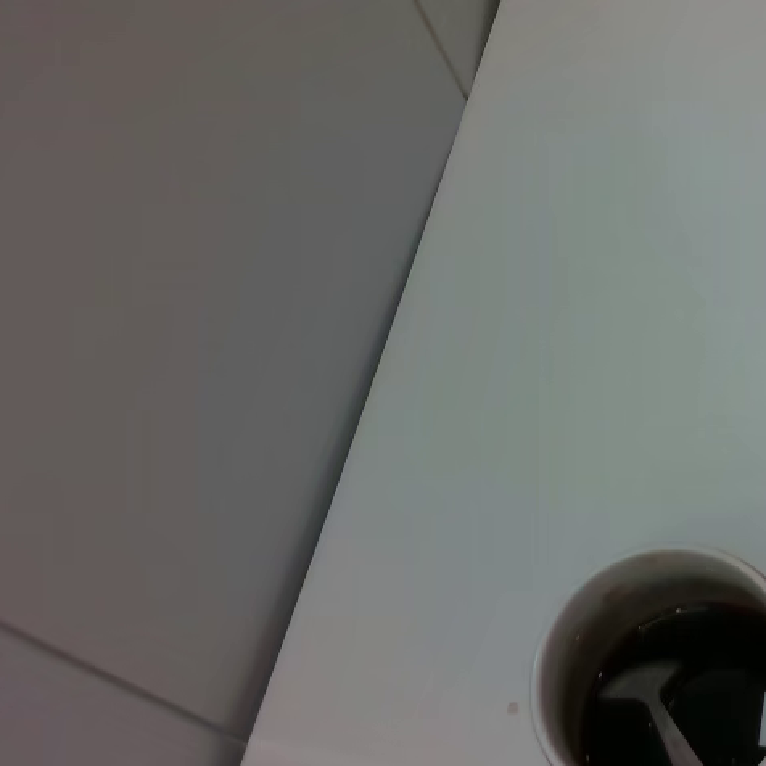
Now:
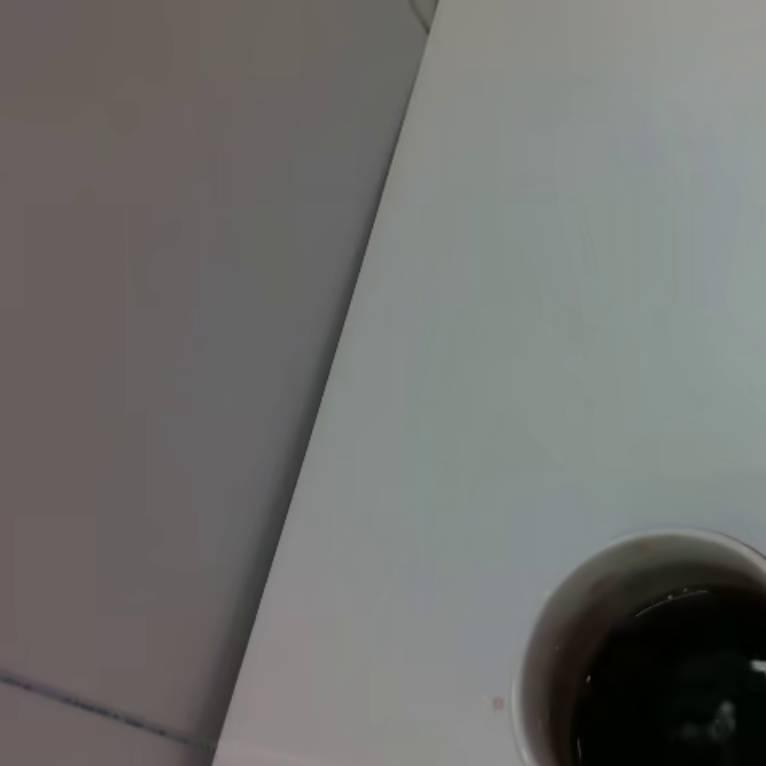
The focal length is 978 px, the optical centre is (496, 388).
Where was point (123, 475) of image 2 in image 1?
[179, 482]
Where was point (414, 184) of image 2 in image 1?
[449, 227]
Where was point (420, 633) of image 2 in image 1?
[443, 640]
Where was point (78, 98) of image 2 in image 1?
[157, 141]
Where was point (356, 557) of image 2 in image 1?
[384, 569]
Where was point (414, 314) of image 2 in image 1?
[445, 347]
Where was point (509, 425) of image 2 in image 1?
[531, 453]
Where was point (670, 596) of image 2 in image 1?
[676, 609]
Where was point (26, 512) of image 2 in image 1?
[95, 511]
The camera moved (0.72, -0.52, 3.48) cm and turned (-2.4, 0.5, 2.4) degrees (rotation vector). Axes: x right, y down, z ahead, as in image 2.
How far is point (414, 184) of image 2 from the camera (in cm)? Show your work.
Match in image 1: (449, 227)
Lens distortion: small
With the camera's turn undone = (449, 227) rotated by (2.4, -0.5, -2.4) degrees = (432, 187)
Disparity in x = 432 - 414 = 18 px
Pixels from centre = 432 - 496 = -64 px
Depth = (focal length * move right - pixels from centre * move ahead) / disparity = (978 * 0.72 - (-64) * 3.48) / 18 = (704.16 - (-222.72)) / 18 = 926.88 / 18 = 51.5 cm
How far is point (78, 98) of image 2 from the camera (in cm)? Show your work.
Match in image 1: (157, 141)
Lens distortion: small
With the camera's turn undone = (157, 141) rotated by (2.4, -0.5, -2.4) degrees = (132, 111)
Disparity in x = 132 - 78 = 54 px
Pixels from centre = 132 - 496 = -364 px
Depth = (focal length * move right - pixels from centre * move ahead) / disparity = (978 * 0.72 - (-364) * 3.48) / 54 = (704.16 - (-1266.72)) / 54 = 1970.88 / 54 = 36.5 cm
